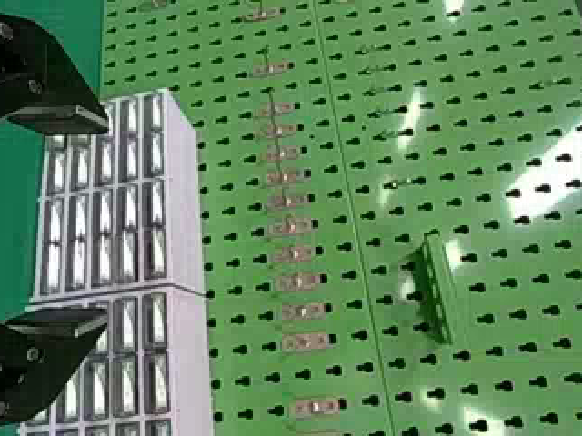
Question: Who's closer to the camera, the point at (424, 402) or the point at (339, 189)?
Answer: The point at (424, 402).

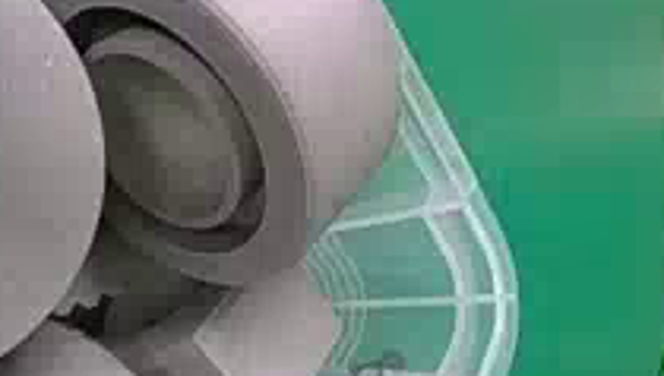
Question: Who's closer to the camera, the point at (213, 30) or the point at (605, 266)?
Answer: The point at (213, 30).

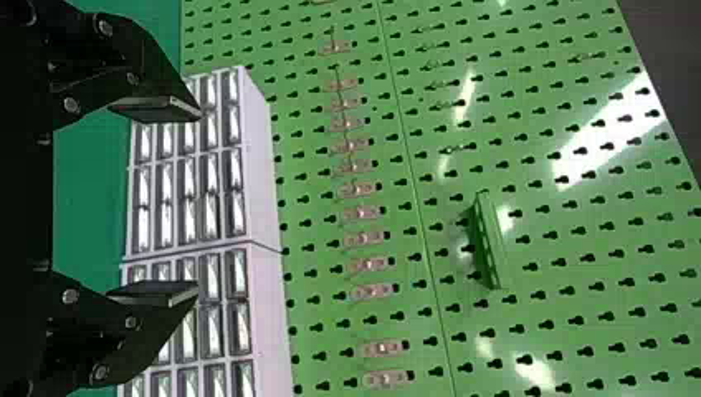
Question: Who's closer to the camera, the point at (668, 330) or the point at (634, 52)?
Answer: The point at (668, 330).

